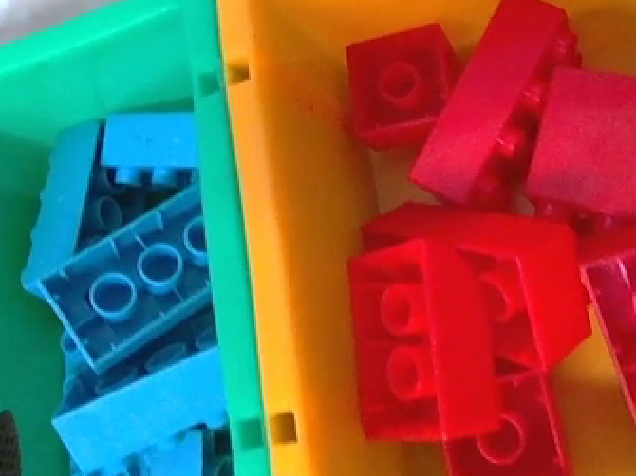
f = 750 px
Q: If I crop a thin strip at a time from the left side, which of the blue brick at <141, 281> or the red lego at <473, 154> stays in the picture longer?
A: The red lego
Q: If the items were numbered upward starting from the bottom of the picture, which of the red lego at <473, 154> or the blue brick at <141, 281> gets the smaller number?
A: The blue brick
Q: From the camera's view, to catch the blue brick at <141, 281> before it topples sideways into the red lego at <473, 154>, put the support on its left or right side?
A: Right
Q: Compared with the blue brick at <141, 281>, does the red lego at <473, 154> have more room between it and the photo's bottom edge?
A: Yes
